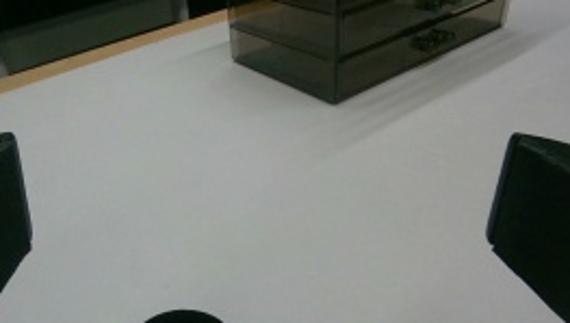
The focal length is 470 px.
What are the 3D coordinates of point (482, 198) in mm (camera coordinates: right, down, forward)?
(106, 20, 270)

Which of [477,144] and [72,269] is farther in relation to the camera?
[477,144]

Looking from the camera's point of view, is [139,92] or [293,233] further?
[139,92]

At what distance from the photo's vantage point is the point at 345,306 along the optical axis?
0.209 m

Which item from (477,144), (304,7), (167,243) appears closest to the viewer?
(167,243)

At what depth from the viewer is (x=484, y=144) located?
12.45 inches

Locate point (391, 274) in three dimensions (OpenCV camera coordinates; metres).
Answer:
(0.048, 0.052, 0.224)

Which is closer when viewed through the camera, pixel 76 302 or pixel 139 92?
pixel 76 302

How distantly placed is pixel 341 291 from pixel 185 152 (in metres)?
0.152

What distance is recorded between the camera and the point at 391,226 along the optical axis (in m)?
0.251

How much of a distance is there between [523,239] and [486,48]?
0.406 meters

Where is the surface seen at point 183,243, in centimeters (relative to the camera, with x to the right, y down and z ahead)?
(-5.4, 4.3, 24.2)

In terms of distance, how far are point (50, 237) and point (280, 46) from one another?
0.762ft

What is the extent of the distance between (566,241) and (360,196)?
19.3 centimetres

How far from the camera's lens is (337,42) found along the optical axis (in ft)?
1.116

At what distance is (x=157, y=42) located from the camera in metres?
0.515

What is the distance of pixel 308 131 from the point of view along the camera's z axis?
1.103ft

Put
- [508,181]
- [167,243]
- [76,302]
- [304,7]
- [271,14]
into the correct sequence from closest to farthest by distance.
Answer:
1. [508,181]
2. [76,302]
3. [167,243]
4. [304,7]
5. [271,14]

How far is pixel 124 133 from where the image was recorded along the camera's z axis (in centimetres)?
34.3

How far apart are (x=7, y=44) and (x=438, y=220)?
1660 millimetres

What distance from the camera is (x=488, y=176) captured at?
11.33 inches

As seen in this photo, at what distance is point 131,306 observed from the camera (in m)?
0.207

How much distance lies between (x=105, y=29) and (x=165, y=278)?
1584 mm
